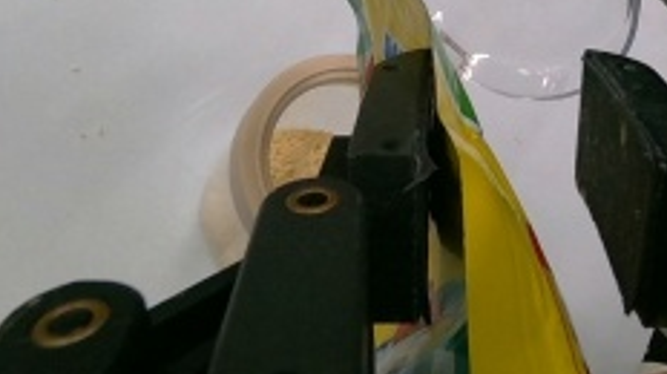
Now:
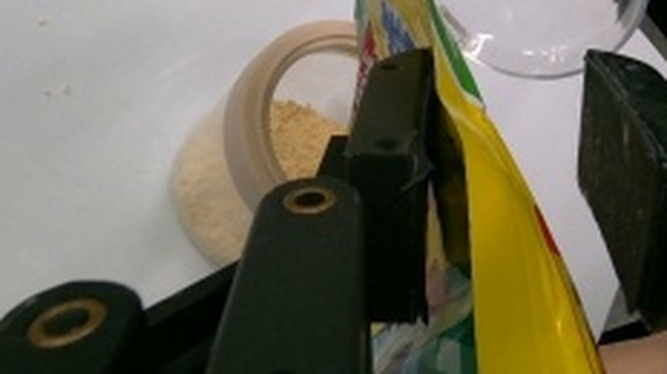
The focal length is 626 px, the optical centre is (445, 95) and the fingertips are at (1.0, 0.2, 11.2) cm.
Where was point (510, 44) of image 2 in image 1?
[505, 64]
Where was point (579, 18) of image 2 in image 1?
[574, 35]
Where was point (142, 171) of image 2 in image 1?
[173, 204]
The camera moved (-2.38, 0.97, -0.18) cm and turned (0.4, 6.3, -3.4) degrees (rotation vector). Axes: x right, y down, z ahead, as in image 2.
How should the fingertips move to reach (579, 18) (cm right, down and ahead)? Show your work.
In image 1: (574, 35)
Lens distortion: small
With the camera's turn undone = (574, 35) rotated by (-0.4, -6.3, 3.4) degrees = (507, 46)
Disparity in x = 507 - 579 = -72 px
Pixels from centre = 507 - 445 = 62 px
Depth = (focal length · move right - pixels from centre · move ahead) / disparity = (626 · (-2.38) - 62 · (-0.18)) / (-72) = (-1489.88 - (-11.16)) / (-72) = -1478.72 / (-72) = 20.5 cm
Right of the camera = (x - centre x) · depth / focal length = (579 - 445) · 20.5 / 626 = 4.4 cm
Down from the camera = (y - centre y) · depth / focal length = (18 - 95) · 20.5 / 626 = -2.5 cm
From the fingertips = (right, down, depth) - fingertips = (4.4, -2.5, 20.5) - (1.0, 0.2, 11.2) = (3.4, -2.7, 9.3) cm
Between the fingers? no
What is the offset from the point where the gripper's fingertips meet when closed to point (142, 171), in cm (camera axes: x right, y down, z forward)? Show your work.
In image 1: (173, 204)
Lens distortion: small
With the camera's turn undone = (173, 204) rotated by (-0.4, -6.3, 3.4) degrees = (80, 195)
Disparity in x = 80 - 142 = -62 px
Pixels from centre = 80 - 445 = -365 px
Depth = (focal length · move right - pixels from centre · move ahead) / disparity = (626 · (-2.38) - (-365) · (-0.18)) / (-62) = (-1489.88 - 65.7) / (-62) = -1555.58 / (-62) = 25.1 cm
Right of the camera = (x - centre x) · depth / focal length = (142 - 445) · 25.1 / 626 = -12.1 cm
Down from the camera = (y - centre y) · depth / focal length = (171 - 95) · 25.1 / 626 = 3.0 cm
From the fingertips = (right, down, depth) - fingertips = (-12.1, 3.0, 25.1) - (1.0, 0.2, 11.2) = (-13.1, 2.8, 13.9) cm
Between the fingers? no
